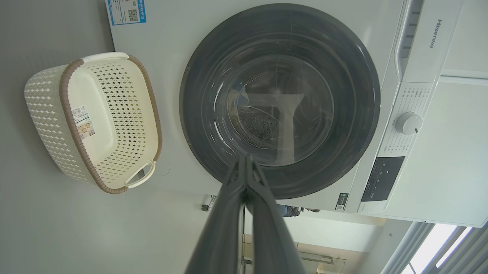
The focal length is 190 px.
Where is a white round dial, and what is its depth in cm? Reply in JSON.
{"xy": [408, 123], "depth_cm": 39.2}
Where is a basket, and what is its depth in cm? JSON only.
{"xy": [41, 99], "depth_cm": 28.2}
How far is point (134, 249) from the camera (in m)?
0.662
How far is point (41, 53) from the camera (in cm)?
35.3
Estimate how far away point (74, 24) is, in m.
0.416
